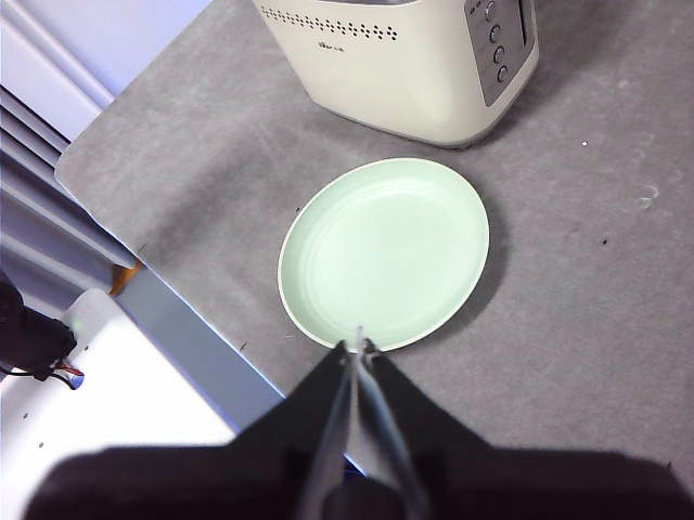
Vertical gripper aim correction toward the toaster at (412, 65) (wrist cam)	up
side offset from the gripper to the toaster at (412, 65)	right: 47 mm
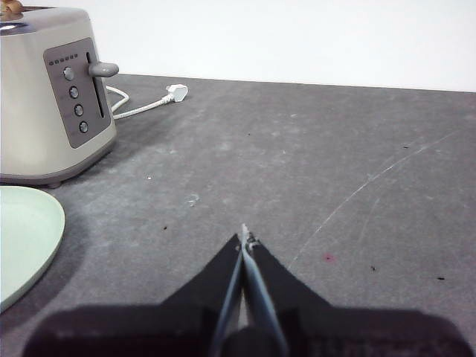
Vertical gripper aim correction toward the toaster at (52, 97) (wrist cam)	up
side offset from the gripper to the plate at (22, 238)	left: 202 mm
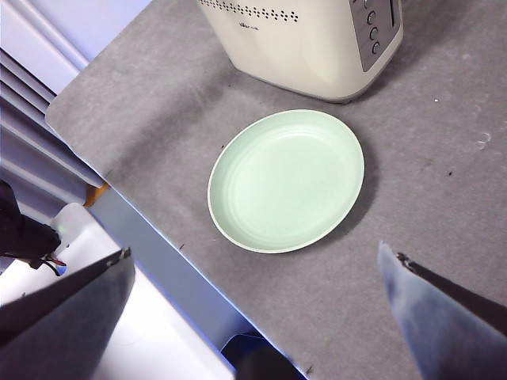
side offset from the gripper to the plate at (286, 181)	right: 34 mm
